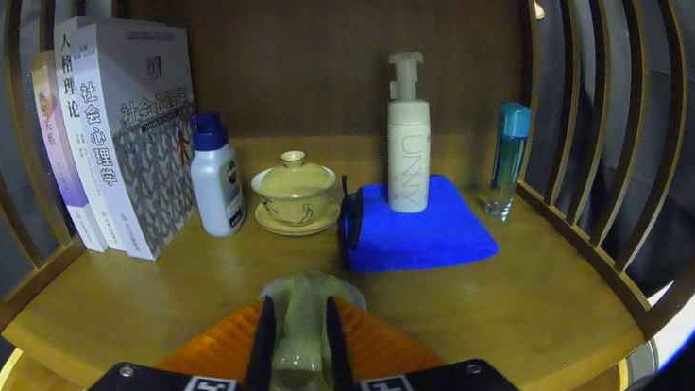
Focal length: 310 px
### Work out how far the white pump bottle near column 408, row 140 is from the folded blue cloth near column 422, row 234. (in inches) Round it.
4

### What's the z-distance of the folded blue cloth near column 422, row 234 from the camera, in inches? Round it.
11

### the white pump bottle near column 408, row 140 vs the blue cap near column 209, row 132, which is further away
white pump bottle

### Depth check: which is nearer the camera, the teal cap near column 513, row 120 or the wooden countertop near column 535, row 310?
wooden countertop

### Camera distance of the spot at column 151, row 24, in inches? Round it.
9

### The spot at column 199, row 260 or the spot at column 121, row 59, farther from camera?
spot at column 199, row 260

